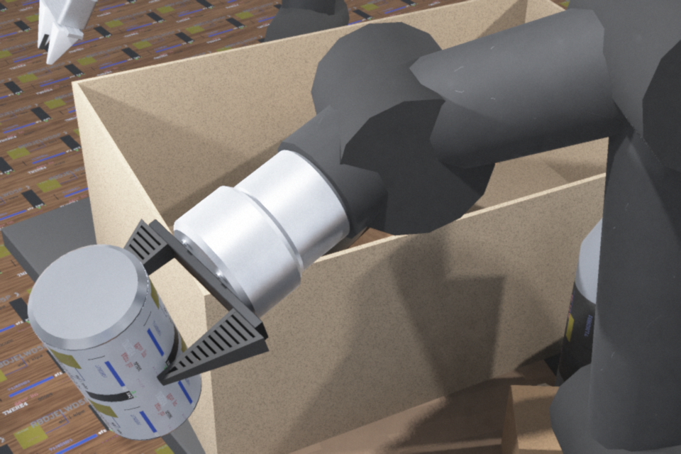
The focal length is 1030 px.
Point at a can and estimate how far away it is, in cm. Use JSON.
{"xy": [113, 340], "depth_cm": 53.4}
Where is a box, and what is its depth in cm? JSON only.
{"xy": [529, 421], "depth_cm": 90.7}
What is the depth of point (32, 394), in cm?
232.7
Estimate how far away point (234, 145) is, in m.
1.247
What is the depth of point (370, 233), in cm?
98.0
